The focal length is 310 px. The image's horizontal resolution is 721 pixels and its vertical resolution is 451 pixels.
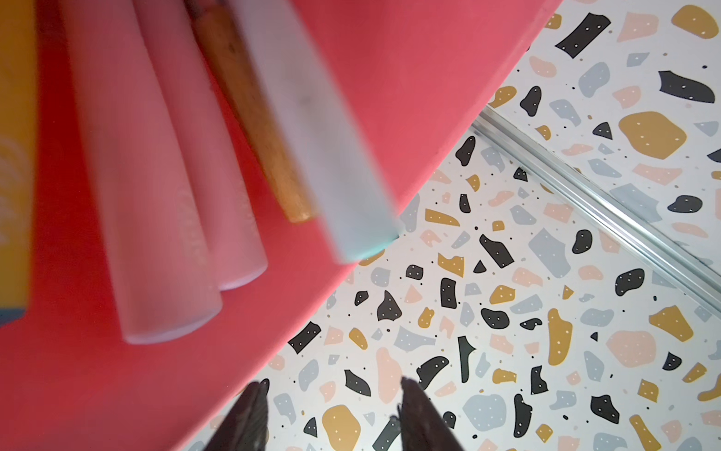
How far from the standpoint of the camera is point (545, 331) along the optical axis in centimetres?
50.2

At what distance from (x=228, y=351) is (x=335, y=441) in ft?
1.448

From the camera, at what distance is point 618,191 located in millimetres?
489

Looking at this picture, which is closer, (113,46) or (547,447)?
(113,46)

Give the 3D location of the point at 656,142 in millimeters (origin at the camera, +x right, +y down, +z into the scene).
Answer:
(346, -92, 397)

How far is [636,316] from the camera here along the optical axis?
0.506 m

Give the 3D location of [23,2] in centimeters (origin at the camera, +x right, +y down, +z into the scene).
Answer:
(-7.8, -4.9, 6.5)

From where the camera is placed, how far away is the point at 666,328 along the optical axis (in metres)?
0.503

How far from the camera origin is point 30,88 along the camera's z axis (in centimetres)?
6.4

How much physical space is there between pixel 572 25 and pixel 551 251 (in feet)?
0.975

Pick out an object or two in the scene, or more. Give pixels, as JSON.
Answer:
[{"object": "bucket wall", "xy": [376, 27]}]

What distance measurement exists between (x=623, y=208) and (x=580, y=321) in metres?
0.172

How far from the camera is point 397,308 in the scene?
49.8 cm

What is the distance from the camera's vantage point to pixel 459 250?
513mm

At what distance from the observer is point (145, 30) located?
86 millimetres

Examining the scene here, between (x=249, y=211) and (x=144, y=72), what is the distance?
4.8 centimetres

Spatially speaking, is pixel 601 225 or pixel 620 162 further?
pixel 601 225

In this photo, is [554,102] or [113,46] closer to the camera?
[113,46]
